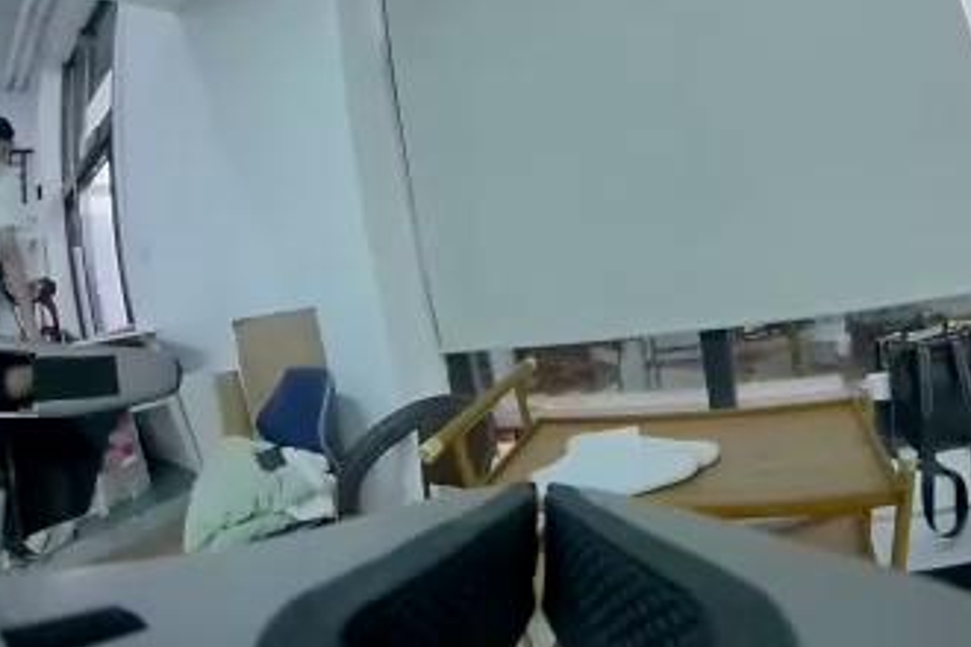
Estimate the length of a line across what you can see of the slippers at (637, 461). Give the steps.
True size ~ 26.8 cm
Edges: (557, 461), (716, 461)
Apparent size = 716 - 557 = 159 px
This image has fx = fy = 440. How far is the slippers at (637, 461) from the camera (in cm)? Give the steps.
Depth = focal length * true size / apparent size = 440 * 26.8 / 159 = 74.2 cm
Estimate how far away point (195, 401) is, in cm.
175.4
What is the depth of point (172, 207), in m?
1.99
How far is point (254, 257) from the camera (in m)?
1.65
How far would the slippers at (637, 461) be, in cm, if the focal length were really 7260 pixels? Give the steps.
Depth = focal length * true size / apparent size = 7260 * 26.8 / 159 = 1223.7 cm
